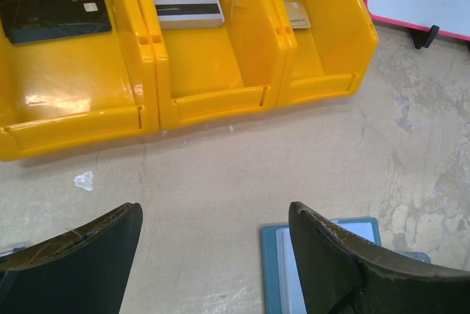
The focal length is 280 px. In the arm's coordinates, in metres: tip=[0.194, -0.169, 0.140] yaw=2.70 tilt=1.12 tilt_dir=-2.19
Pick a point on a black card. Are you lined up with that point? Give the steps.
Black card: pixel (37, 20)
Where the gripper would land, going straight down: (171, 219)
Offset right in the picture ≈ -0.132 m
Offset up in the picture ≈ 0.171 m
Picture right, in the arm's axes = (cos(yaw), sin(yaw)) = (cos(2.70), sin(2.70)) = (-0.904, 0.427)
Picture up, in the arm's axes = (-sin(yaw), cos(yaw)) = (-0.427, -0.904)
Move = offset right × picture right + offset up × picture up = -0.132 × (-0.904, 0.427) + 0.171 × (-0.427, -0.904) = (0.046, -0.211) m
Goal = tip + move = (0.194, -0.169) + (0.046, -0.211) = (0.240, -0.380) m
Distance to move = √(0.046² + (-0.211)²) = 0.216 m
Lined up (within 0.02 m)? 0.216 ≥ 0.02, so no
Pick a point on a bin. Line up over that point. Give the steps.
Bin: pixel (219, 62)
Where the gripper would land, going straight down: (171, 219)
Offset right in the picture ≈ 0.042 m
Offset up in the picture ≈ 0.169 m
Picture right, in the arm's axes = (cos(yaw), sin(yaw)) = (cos(2.70), sin(2.70)) = (-0.904, 0.427)
Picture up, in the arm's axes = (-sin(yaw), cos(yaw)) = (-0.427, -0.904)
Move = offset right × picture right + offset up × picture up = 0.042 × (-0.904, 0.427) + 0.169 × (-0.427, -0.904) = (-0.110, -0.135) m
Goal = tip + move = (0.194, -0.169) + (-0.110, -0.135) = (0.084, -0.304) m
Distance to move = √((-0.110)² + (-0.135)²) = 0.174 m
Lined up to begin with (within 0.02 m)? 0.174 ≥ 0.02, so no
